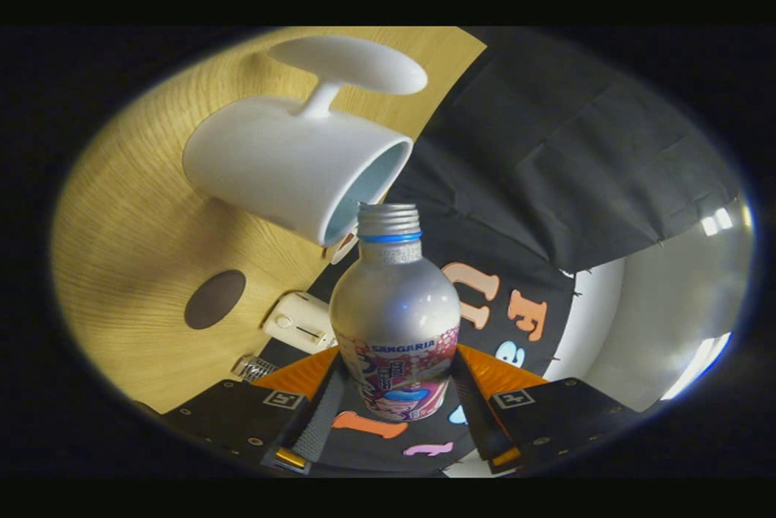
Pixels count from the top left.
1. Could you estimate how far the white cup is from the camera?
7.2 centimeters
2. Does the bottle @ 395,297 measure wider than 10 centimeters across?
nope
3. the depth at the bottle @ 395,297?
9.7 centimeters
